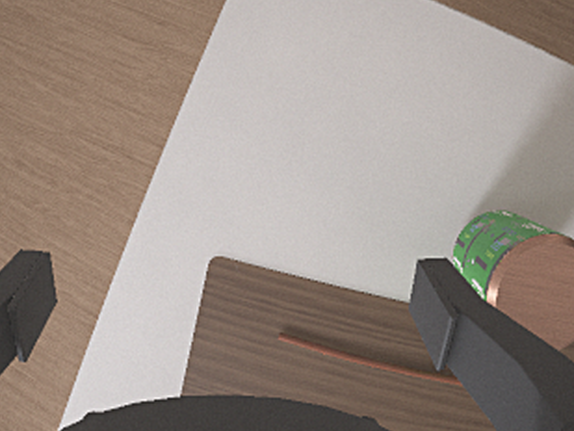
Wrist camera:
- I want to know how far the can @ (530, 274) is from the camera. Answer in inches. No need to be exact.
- roughly 11 inches
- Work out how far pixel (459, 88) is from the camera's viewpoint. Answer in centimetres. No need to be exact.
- roughly 38 centimetres
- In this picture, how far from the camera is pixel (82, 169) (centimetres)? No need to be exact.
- roughly 125 centimetres
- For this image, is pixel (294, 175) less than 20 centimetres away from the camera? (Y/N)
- N
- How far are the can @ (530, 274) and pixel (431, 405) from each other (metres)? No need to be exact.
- roughly 0.18 metres
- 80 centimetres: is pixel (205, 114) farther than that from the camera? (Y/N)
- N
